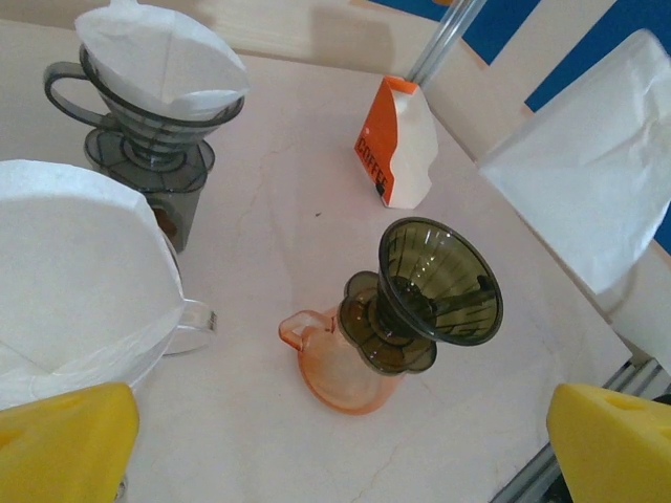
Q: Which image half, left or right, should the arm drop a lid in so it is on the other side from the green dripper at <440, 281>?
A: left
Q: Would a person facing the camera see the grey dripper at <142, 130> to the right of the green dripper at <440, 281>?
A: yes
